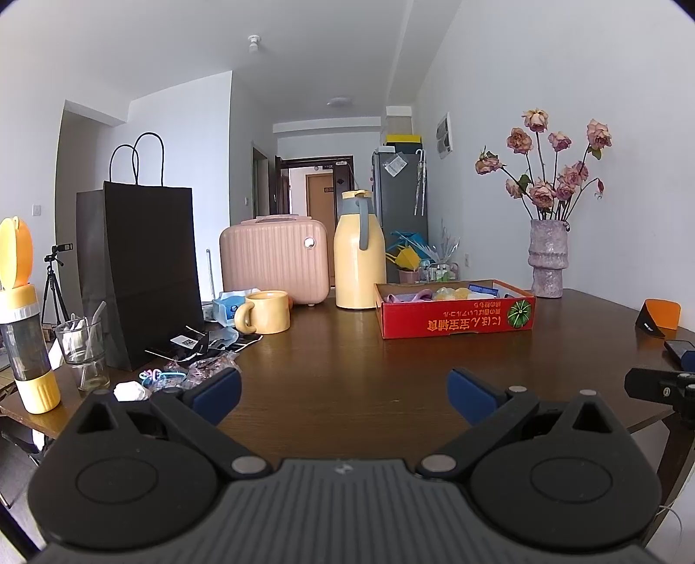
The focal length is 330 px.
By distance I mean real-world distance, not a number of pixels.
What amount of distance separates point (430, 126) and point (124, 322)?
320.2cm

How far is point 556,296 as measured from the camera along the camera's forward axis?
86.4 cm

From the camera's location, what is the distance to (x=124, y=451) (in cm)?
5.2

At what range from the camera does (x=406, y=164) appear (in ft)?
10.773

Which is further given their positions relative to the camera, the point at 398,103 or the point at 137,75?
the point at 398,103

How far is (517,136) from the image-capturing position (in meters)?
0.719

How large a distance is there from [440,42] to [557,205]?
7.577 ft

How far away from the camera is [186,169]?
2.862 metres

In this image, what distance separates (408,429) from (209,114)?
3439mm

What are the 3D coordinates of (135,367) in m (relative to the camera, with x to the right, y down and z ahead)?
(-0.368, 0.135, 0.471)

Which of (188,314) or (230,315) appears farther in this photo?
(230,315)

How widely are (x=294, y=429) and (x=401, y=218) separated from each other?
329.4 cm

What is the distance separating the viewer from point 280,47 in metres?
2.378

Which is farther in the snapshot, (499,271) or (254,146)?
(254,146)

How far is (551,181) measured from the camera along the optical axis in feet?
3.539

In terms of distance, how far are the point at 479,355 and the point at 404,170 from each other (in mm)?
3156

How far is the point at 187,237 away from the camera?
2.113 ft

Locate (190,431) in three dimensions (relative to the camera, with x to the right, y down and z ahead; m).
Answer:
(-0.038, 0.035, 0.067)

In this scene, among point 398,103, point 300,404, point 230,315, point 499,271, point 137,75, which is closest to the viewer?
point 300,404

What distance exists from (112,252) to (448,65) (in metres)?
2.669

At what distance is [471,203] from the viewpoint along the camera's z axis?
6.916ft

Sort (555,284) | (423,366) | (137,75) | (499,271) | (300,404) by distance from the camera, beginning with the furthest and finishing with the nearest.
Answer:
(137,75) > (499,271) > (555,284) > (423,366) > (300,404)

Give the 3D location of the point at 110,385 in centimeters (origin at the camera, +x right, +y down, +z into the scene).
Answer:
(-37.9, 15.4, 40.5)
